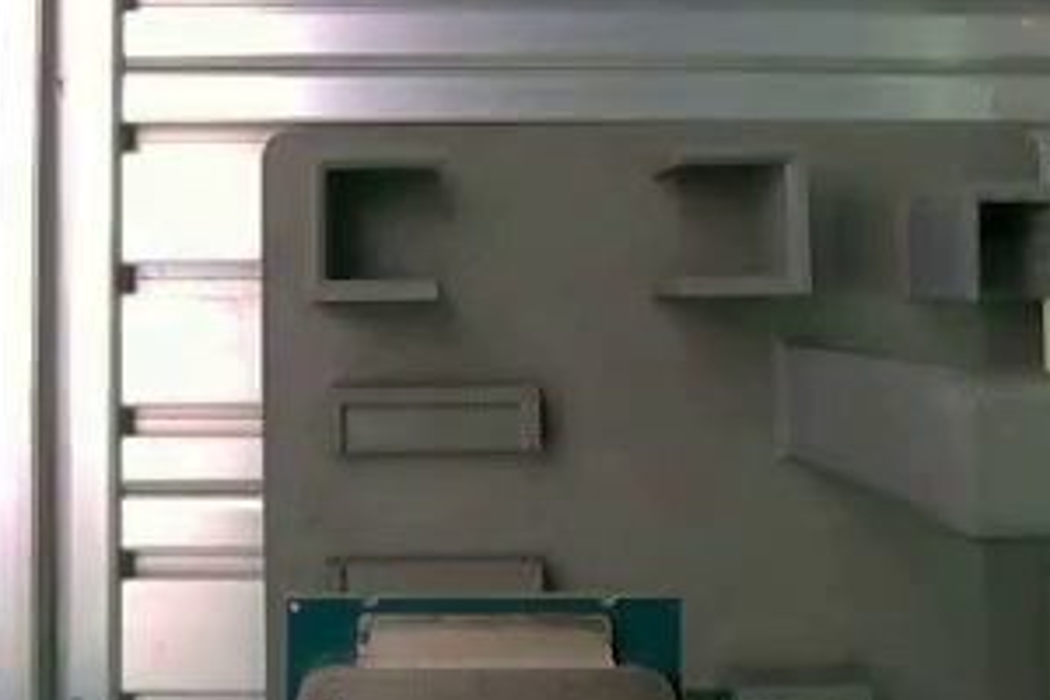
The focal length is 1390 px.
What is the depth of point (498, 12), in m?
0.394
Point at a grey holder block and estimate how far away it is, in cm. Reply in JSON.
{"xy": [992, 449], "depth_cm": 24.5}
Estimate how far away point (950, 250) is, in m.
0.354
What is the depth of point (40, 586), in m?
0.386
